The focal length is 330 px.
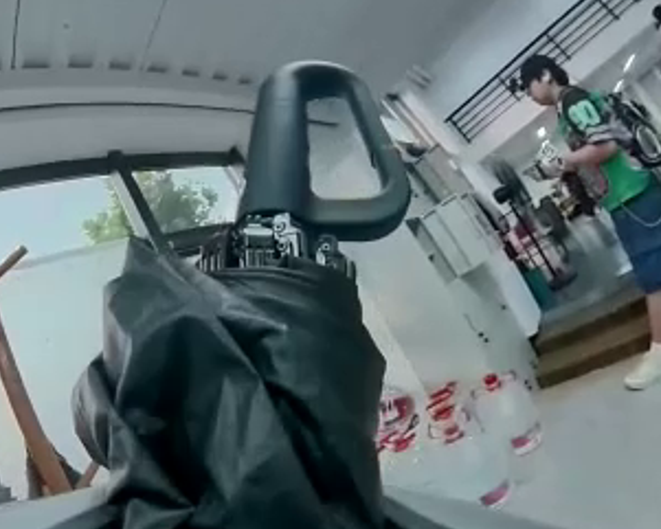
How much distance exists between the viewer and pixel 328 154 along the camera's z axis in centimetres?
262.3

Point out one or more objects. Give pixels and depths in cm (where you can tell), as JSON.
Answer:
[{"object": "handle", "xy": [323, 152], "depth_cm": 258.5}, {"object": "bunched black fabric", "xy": [244, 429]}]

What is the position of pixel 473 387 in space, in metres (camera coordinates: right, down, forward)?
(0.724, 0.580, 1.554)

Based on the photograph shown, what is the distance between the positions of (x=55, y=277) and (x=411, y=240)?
1.720 metres

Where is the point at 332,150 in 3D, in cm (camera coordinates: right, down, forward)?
(3.3, -92.8, 271.6)

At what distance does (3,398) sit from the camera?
0.780 meters

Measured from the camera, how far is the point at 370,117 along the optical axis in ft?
0.491

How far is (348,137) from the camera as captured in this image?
3.098 meters

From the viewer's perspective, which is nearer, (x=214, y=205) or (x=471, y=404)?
(x=471, y=404)

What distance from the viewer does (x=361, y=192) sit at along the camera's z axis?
180.2 cm

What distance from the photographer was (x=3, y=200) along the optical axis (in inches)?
45.75

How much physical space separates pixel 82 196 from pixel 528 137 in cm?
693.8

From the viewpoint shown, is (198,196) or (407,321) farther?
(198,196)

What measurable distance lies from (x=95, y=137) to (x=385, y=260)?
1.711 metres

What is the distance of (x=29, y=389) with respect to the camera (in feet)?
2.835

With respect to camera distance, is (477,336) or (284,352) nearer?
(284,352)

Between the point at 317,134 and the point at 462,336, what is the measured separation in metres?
1.932

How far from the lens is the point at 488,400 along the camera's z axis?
130.9cm
